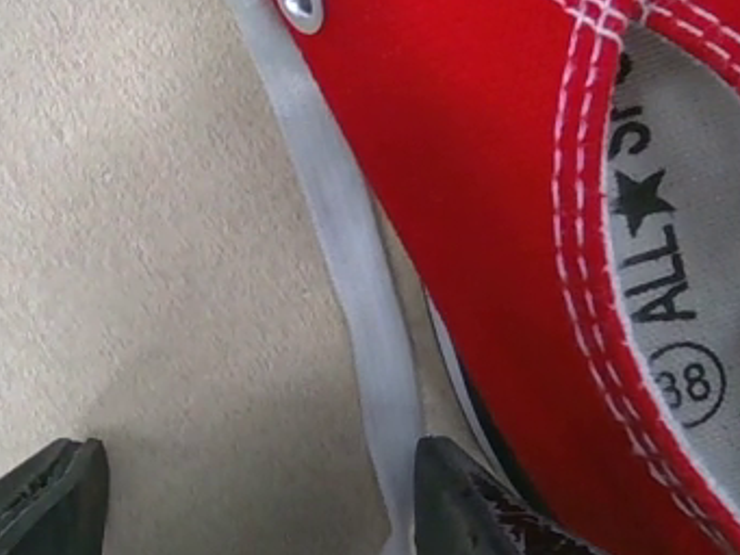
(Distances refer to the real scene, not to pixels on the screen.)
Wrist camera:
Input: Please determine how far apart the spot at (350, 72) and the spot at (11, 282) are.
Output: 71 millimeters
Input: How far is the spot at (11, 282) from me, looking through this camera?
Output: 143 millimeters
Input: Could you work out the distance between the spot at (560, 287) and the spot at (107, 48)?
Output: 82 millimeters
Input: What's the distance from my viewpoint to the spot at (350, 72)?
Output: 103 millimeters
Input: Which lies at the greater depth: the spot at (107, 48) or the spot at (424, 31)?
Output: the spot at (107, 48)
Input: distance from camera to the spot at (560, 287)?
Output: 96 millimeters
